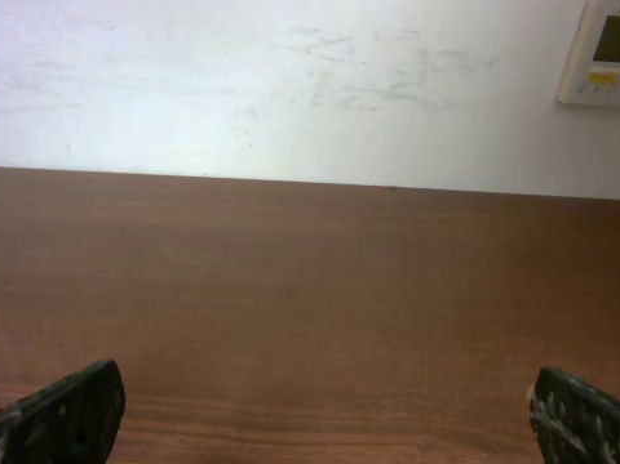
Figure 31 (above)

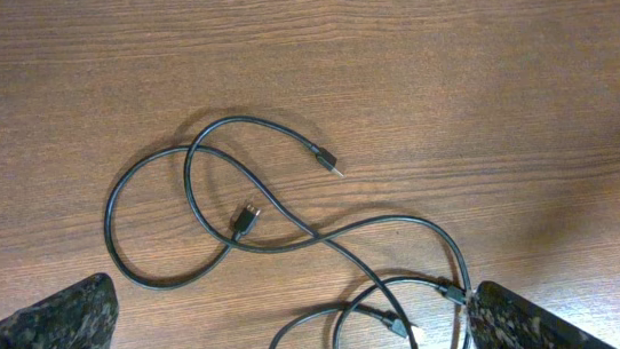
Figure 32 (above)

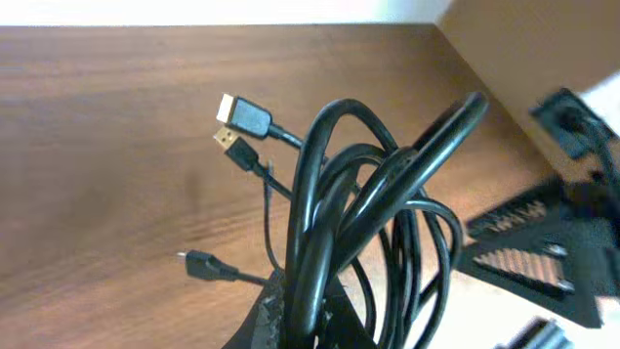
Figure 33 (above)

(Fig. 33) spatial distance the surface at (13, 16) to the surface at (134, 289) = 0.45 m
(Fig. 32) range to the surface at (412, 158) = 0.36 m
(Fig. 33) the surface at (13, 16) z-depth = 0.47 m
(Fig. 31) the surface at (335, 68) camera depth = 0.55 m
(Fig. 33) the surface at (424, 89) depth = 0.76 m
